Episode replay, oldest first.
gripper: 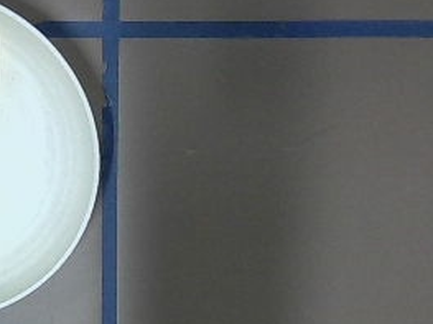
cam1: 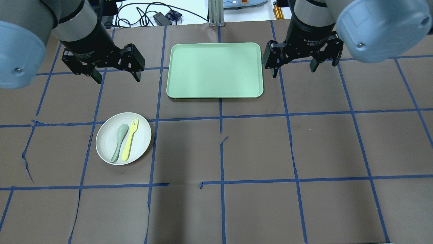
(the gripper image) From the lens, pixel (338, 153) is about 48.3cm away.
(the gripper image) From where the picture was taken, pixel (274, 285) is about 49.5cm away.
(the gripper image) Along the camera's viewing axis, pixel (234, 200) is 48.2cm out.
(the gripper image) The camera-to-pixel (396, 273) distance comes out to 50.3cm.
